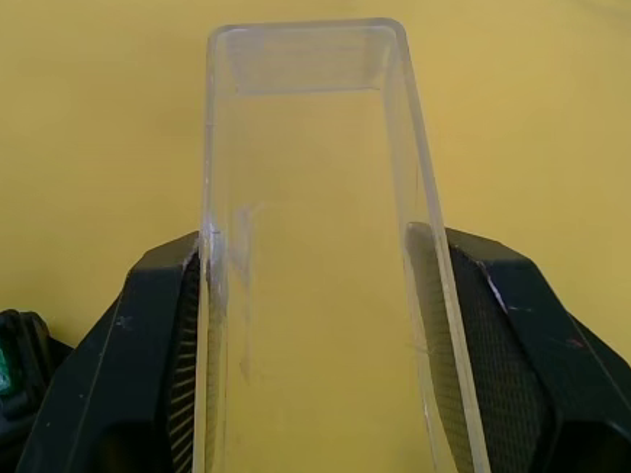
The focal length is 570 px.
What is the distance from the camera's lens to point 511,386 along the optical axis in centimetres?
6.9

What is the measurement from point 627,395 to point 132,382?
0.174 ft

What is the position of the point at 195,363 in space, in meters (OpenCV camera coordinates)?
(-0.015, 0.016, 0.072)

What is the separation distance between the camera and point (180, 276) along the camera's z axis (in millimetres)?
74

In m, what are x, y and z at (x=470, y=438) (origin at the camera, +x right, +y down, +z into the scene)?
(0.018, 0.024, 0.072)

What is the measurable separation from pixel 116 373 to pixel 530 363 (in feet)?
0.149

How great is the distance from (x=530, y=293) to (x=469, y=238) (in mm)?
16

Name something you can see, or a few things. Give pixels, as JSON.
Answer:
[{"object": "clear cover", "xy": [315, 289]}]

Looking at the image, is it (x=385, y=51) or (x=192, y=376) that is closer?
(x=192, y=376)

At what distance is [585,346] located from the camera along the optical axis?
0.225 ft

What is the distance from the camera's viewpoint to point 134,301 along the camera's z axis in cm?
7.0

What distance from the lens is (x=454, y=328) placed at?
0.079m

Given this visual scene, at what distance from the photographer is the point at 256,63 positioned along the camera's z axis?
112mm

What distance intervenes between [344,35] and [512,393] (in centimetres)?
7.2

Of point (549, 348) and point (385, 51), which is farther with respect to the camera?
point (385, 51)

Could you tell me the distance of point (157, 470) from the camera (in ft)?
0.202

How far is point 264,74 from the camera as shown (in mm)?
113
